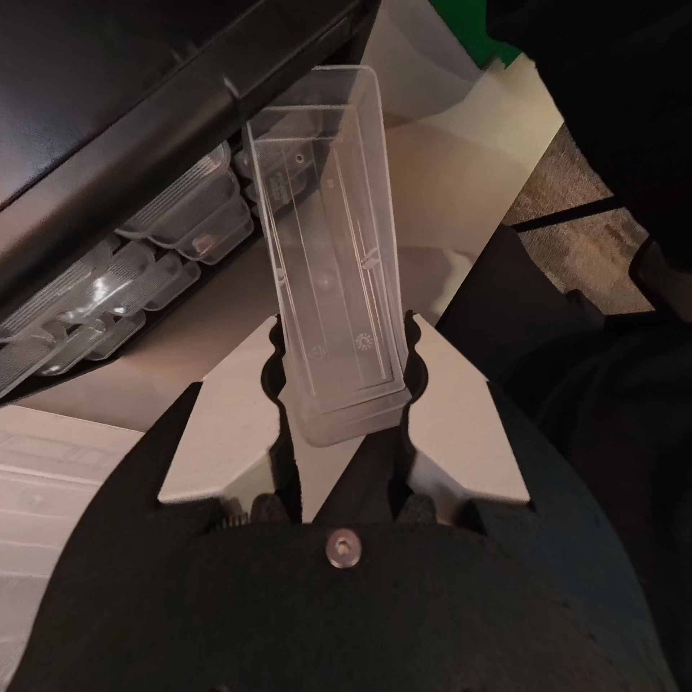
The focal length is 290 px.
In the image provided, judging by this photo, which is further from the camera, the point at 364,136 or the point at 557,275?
the point at 557,275

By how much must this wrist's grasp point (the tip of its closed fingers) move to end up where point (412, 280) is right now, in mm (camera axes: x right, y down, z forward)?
(77, -60, 187)

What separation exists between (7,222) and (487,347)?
41.4 centimetres

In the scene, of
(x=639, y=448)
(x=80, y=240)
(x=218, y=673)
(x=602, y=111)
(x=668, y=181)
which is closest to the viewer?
(x=218, y=673)

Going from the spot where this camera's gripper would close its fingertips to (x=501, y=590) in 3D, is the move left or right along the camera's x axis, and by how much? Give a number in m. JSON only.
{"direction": "right", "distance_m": 0.024}

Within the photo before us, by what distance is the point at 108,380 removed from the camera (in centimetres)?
28.8

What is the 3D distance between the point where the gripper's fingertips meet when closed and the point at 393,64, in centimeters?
30.8

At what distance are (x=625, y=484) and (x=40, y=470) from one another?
44.0 centimetres

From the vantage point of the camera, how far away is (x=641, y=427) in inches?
9.62

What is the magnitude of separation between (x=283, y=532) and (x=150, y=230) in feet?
0.450

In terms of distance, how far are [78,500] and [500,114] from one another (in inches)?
24.18

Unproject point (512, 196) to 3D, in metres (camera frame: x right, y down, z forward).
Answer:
(0.198, -0.177, 0.345)

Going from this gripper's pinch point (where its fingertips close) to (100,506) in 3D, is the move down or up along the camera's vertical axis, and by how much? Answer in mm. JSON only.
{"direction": "down", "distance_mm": 48}

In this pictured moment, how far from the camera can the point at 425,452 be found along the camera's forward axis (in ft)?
0.226

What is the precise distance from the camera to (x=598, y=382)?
0.289 m

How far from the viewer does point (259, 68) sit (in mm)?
90

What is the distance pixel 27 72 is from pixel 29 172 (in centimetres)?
2.5

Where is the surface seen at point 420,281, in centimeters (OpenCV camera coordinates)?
(8.7, -7.6, 34.0)

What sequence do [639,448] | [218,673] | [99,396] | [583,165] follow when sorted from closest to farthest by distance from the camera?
[218,673] → [639,448] → [99,396] → [583,165]

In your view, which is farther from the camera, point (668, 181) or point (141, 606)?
point (668, 181)

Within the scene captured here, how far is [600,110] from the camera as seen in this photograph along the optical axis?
13.9 cm

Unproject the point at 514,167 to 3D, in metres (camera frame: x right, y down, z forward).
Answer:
(0.197, -0.210, 0.340)

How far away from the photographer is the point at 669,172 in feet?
0.515

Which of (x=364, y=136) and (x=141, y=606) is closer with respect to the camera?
(x=141, y=606)

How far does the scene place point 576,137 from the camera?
0.535 ft

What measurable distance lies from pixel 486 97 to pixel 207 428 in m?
0.427

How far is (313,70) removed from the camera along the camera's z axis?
0.119 meters
